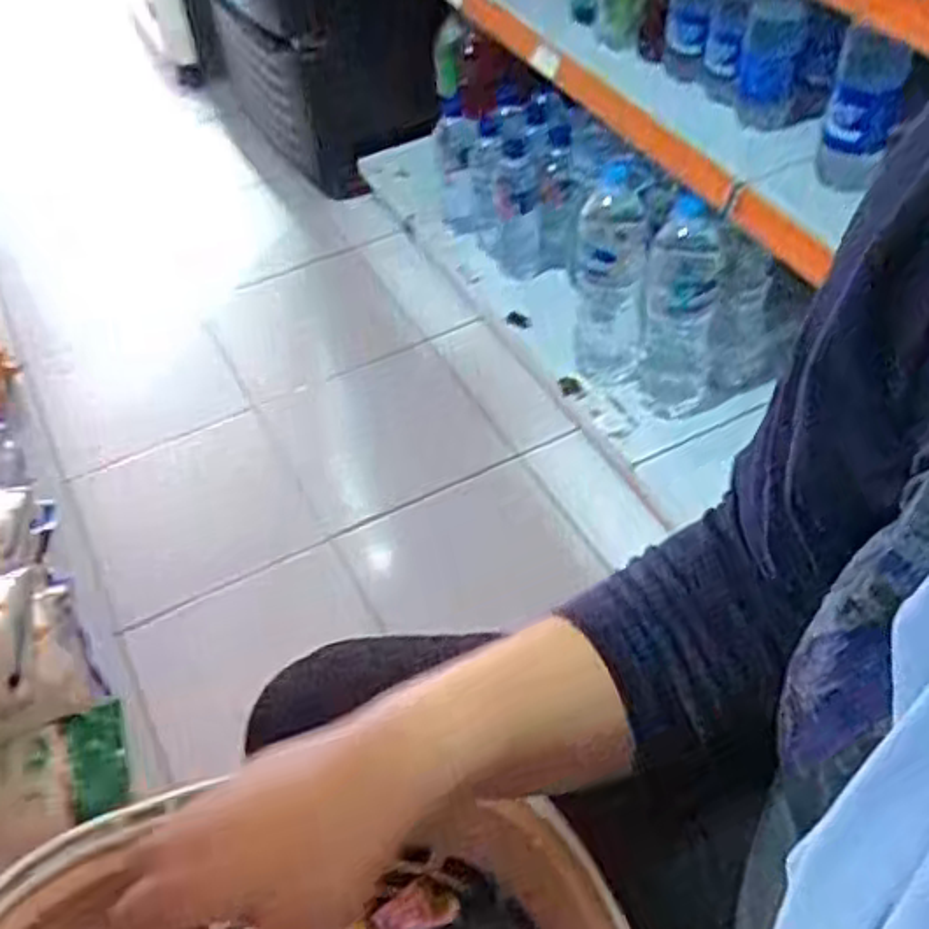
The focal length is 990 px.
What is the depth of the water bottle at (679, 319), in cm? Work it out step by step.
Endpoints: (689, 192), (665, 417)
Real size: about 28.4 cm
Apparent size = sqrt((689 - 665)^2 + (417 - 192)^2) = 226 px
Depth = focal length * real size / apparent size = 990 * 28.4 / 226 = 124.4 cm
